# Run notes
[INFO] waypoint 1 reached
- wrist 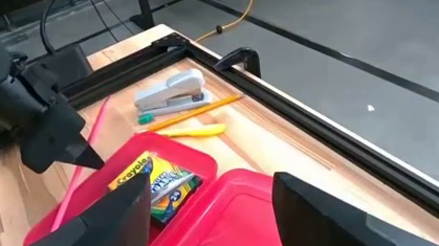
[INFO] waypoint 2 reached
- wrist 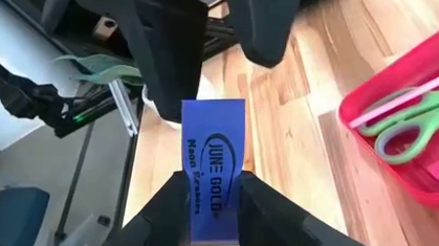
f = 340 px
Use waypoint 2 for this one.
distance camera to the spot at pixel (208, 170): 102mm
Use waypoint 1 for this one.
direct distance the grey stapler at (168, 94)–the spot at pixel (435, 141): 1496mm
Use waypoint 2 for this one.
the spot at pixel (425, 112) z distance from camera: 332mm
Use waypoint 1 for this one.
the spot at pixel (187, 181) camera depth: 401mm
